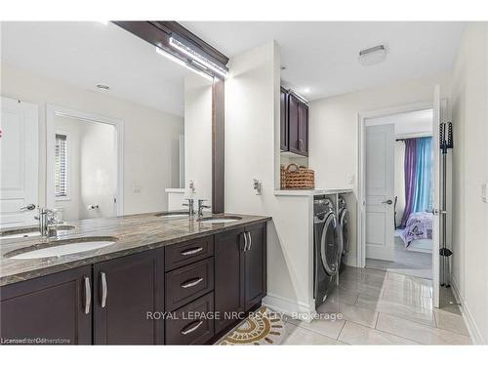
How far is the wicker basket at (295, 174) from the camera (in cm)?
246.7
